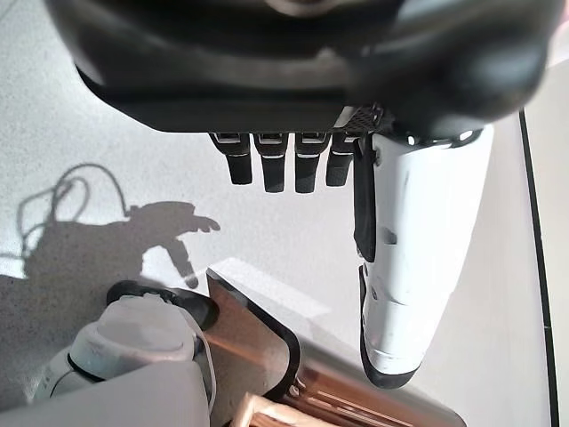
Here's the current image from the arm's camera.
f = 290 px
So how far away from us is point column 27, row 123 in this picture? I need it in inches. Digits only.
17.1
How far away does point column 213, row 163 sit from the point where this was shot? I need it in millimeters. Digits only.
587
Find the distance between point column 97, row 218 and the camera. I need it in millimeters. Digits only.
462
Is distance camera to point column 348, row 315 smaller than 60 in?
Yes.
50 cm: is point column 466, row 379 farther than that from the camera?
Yes.
